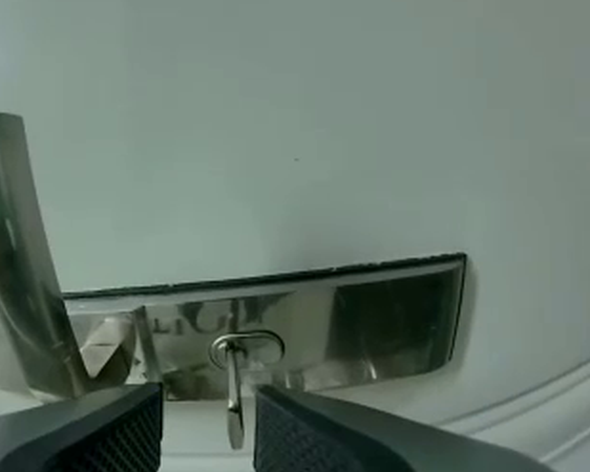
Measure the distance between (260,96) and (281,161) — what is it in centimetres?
3.2

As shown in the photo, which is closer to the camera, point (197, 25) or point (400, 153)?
point (197, 25)

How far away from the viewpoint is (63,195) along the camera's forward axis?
0.380 ft

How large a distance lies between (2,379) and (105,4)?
0.242m

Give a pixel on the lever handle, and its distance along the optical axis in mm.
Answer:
[21,251], 75 mm

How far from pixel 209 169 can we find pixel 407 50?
0.397 feet

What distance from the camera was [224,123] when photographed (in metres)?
0.129

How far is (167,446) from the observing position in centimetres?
15.3

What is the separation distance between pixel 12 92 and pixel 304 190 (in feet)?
0.554

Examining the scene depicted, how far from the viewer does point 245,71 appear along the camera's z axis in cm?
12.7

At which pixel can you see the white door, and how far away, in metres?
(266, 23), 0.125 metres

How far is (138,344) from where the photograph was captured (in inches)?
5.16

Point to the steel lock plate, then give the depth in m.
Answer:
(380, 312), 0.156 m

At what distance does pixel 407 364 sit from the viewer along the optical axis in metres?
0.168

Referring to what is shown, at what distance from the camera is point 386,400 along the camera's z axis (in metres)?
0.178

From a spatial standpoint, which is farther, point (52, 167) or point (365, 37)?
point (365, 37)

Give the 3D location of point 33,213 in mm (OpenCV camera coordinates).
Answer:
(-102, -11, 84)

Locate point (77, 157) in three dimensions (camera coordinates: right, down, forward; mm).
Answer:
(-106, -42, 115)

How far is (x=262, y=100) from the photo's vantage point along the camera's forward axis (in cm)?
13.1
